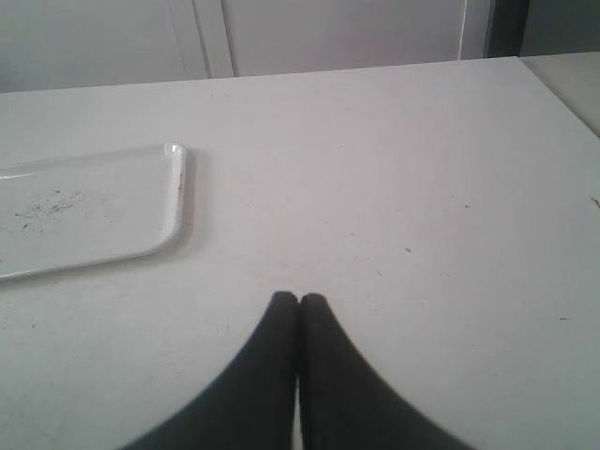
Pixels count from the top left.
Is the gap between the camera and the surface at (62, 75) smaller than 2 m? yes
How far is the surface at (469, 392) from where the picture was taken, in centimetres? 26.8 cm
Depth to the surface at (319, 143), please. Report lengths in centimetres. 51.9 cm
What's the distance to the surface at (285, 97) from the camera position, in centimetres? 63.1 cm
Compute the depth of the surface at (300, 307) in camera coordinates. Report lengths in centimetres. 10.8 cm
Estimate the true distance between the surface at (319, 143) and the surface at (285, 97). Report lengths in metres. 0.143 m
